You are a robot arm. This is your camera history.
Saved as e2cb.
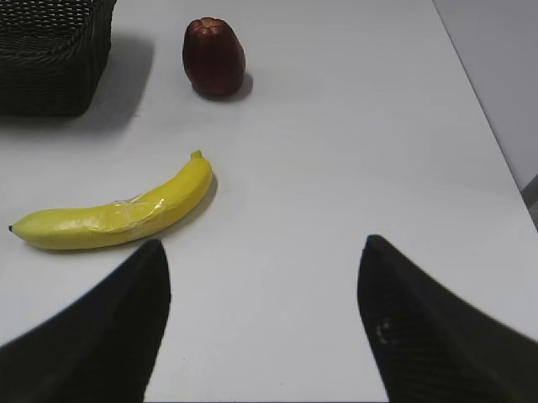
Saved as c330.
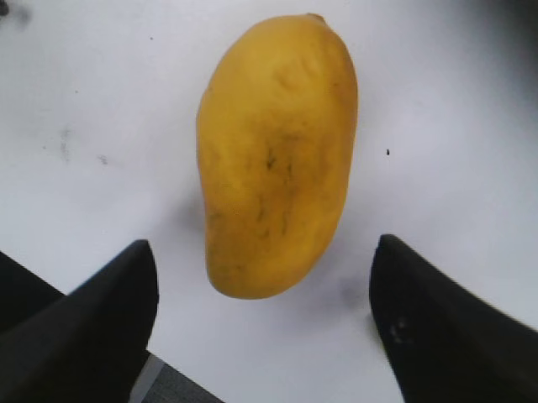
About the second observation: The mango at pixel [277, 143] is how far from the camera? 0.141 m
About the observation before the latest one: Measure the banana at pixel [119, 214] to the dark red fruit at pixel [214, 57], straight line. 0.206 m
